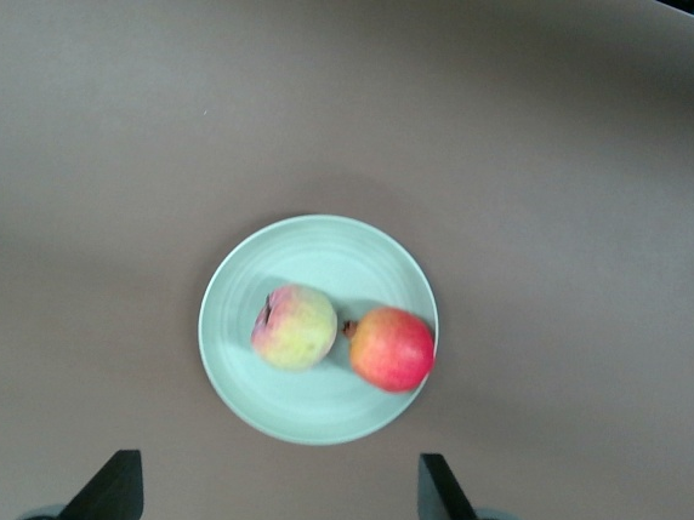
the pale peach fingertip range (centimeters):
23.2
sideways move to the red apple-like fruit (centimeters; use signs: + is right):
+8.0
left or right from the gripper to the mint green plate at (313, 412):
right
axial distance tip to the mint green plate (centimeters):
30.2
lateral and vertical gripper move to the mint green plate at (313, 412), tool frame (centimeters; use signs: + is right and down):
(+1.1, +9.7)
